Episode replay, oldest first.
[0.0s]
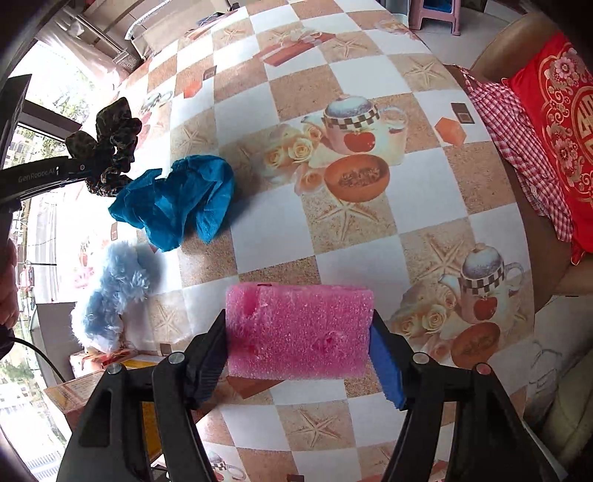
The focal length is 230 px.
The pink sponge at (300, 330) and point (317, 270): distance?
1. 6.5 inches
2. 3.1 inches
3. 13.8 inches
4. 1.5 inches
2
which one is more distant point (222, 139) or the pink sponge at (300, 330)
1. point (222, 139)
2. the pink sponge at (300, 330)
1
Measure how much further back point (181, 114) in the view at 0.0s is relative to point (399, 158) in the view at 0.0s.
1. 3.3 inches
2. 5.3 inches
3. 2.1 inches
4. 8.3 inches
3
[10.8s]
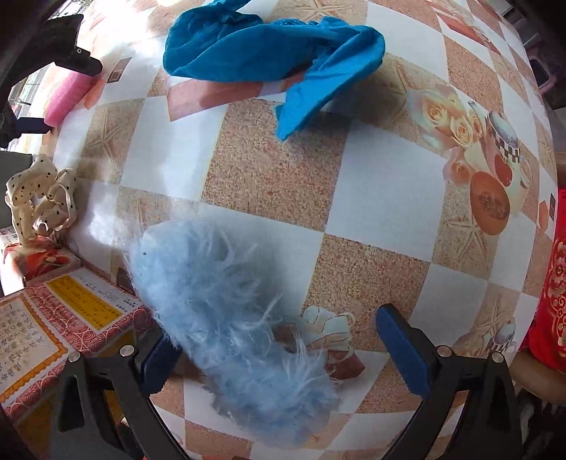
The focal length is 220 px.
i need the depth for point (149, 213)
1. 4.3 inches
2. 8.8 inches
1
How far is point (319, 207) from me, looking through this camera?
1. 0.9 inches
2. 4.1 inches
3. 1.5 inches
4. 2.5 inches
2
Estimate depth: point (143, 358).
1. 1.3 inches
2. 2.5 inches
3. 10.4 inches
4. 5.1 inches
2
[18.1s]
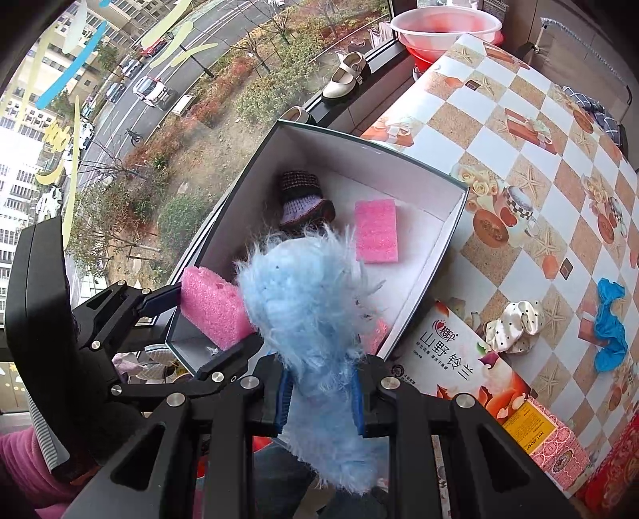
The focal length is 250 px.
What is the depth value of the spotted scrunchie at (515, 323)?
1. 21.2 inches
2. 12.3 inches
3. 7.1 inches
3
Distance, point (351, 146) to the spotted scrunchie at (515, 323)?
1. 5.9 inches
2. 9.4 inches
2
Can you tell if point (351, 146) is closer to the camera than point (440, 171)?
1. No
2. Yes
1
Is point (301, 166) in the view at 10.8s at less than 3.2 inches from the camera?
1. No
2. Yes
1
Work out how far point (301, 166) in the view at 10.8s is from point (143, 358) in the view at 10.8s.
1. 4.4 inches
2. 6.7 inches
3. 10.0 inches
1
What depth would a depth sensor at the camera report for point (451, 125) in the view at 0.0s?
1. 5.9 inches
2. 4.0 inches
1
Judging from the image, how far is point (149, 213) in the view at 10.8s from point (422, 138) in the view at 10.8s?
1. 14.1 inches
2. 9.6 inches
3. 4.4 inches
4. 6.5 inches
4
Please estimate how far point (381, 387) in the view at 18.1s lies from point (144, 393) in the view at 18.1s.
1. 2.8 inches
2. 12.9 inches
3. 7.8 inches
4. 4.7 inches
4
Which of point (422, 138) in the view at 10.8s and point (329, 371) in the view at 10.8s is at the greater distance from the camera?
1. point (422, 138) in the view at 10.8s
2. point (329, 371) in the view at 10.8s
2
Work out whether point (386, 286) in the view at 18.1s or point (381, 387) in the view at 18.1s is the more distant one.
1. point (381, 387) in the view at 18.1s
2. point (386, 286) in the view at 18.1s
2
